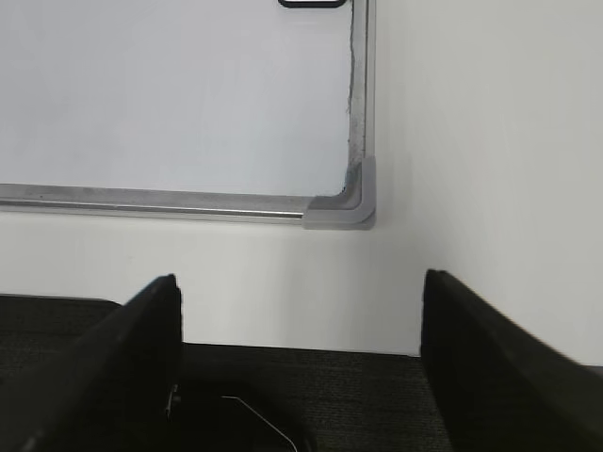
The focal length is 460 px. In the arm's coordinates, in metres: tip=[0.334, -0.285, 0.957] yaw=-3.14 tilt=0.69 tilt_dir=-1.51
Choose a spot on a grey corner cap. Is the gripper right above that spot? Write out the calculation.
Grey corner cap: pixel (350, 209)
Spot straight below the gripper: (307, 321)
Offset right in the image ≈ 0.027 m
Offset up in the image ≈ 0.066 m
Image right, in the arm's axes = (cos(yaw), sin(yaw)) = (cos(-3.14), sin(-3.14)) = (-1.000, -0.002)
Image up, in the arm's axes = (-sin(yaw), cos(yaw)) = (0.002, -1.000)
Move = offset right × image right + offset up × image up = 0.027 × (-1.000, -0.002) + 0.066 × (0.002, -1.000) = (-0.027, -0.066) m
Target = tip + move = (0.334, -0.285) + (-0.027, -0.066) = (0.307, -0.351) m
Distance to move = √((-0.027)² + (-0.066)²) = 0.071 m
Lined up (within 0.02 m)? 0.071 ≥ 0.02, so no
